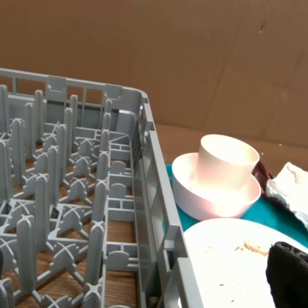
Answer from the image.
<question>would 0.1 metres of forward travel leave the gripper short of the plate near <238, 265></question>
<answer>yep</answer>
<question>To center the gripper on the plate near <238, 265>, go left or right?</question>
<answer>Right, I think.</answer>
